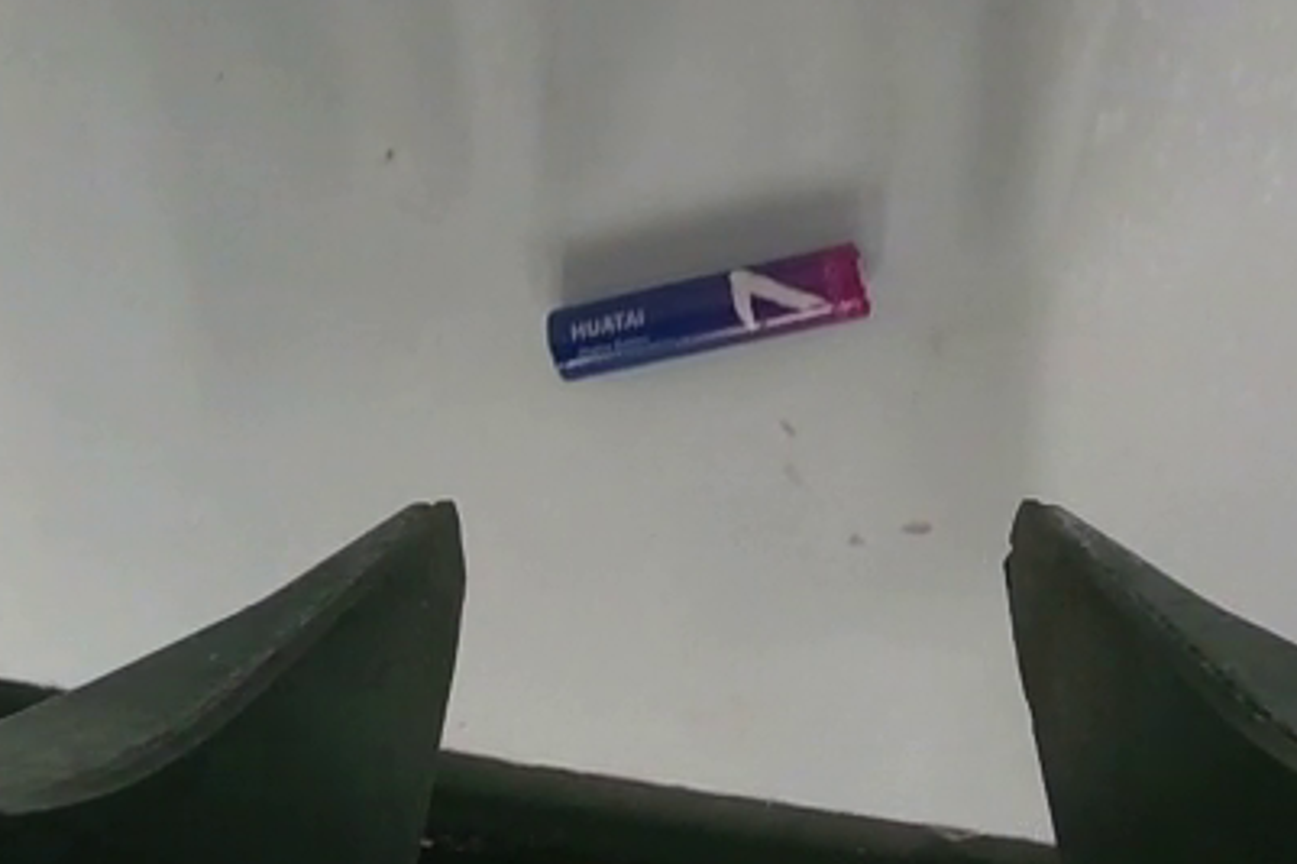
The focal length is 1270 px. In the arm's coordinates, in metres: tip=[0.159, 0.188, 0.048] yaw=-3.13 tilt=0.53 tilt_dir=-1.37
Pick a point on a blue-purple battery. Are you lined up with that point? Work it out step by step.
Blue-purple battery: at (752, 302)
Where the gripper would land: (761, 419)
Offset right in the picture ~ 0.000 m
Offset up in the picture ~ 0.020 m
Picture right, in the arm's axes = (cos(yaw), sin(yaw)) = (cos(-3.13), sin(-3.13)) = (-1.000, -0.012)
Picture up, in the arm's axes = (-sin(yaw), cos(yaw)) = (0.012, -1.000)
Move = offset right * picture right + offset up * picture up = 0.000 * (-1.000, -0.012) + 0.020 * (0.012, -1.000) = (0.000, -0.020) m
Goal = tip + move = (0.159, 0.188) + (0.000, -0.020) = (0.159, 0.168) m
Distance to move = sqrt(0.000**2 + (-0.020)**2) = 0.02000 m
Lined up (within 0.02 m)? 0.02000 >= 0.02, so no
